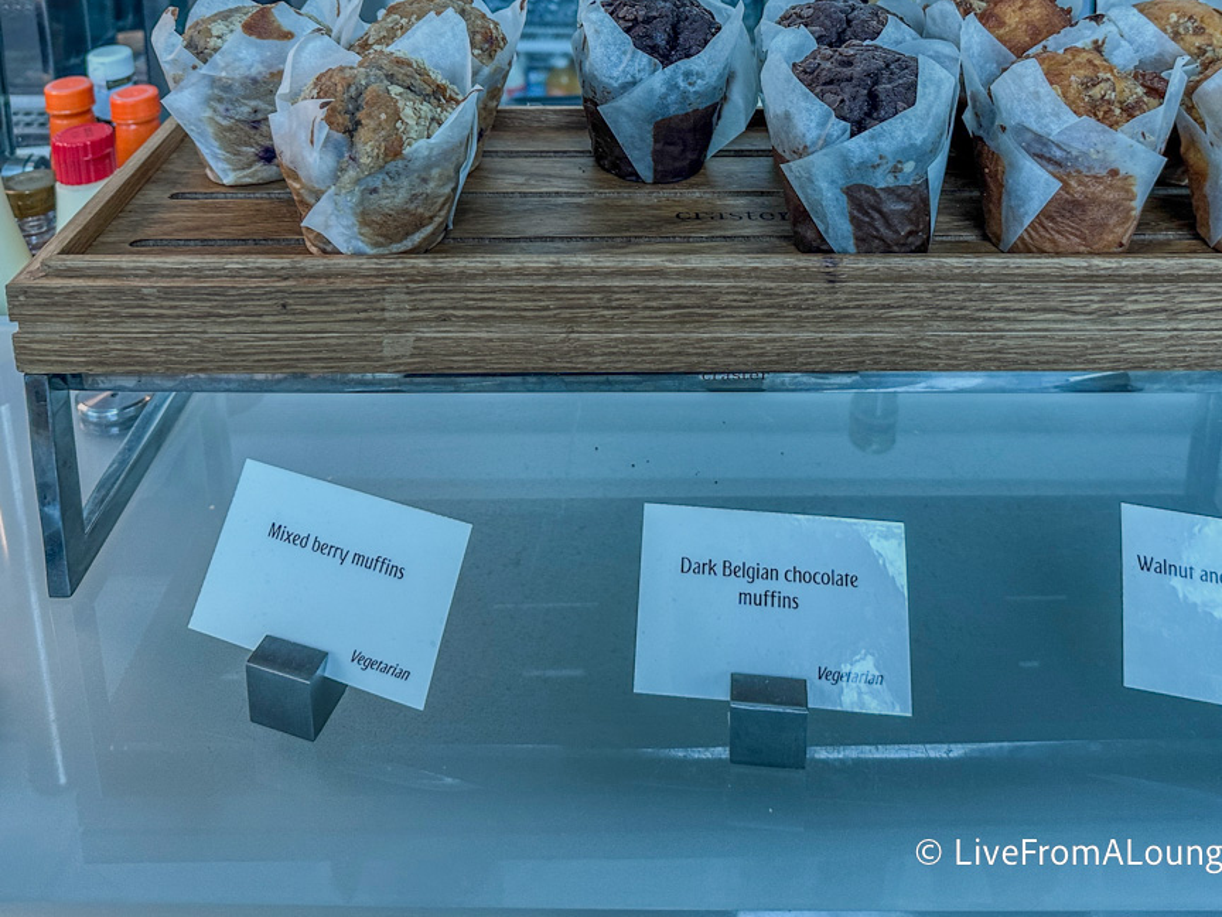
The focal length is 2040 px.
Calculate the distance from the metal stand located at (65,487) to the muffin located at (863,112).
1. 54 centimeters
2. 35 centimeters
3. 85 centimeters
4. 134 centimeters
2
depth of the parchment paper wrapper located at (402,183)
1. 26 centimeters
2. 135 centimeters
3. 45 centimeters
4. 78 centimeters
4
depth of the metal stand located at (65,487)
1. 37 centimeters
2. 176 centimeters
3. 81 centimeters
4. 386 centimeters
3
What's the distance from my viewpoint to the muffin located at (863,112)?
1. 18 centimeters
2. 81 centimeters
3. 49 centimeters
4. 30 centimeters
2
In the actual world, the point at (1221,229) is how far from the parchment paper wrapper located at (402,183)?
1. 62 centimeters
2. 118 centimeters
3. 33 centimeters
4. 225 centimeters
3
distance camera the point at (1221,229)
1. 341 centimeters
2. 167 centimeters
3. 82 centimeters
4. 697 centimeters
3
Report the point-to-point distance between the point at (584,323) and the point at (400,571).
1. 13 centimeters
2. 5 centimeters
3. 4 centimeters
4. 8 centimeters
1
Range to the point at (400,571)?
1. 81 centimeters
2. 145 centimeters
1
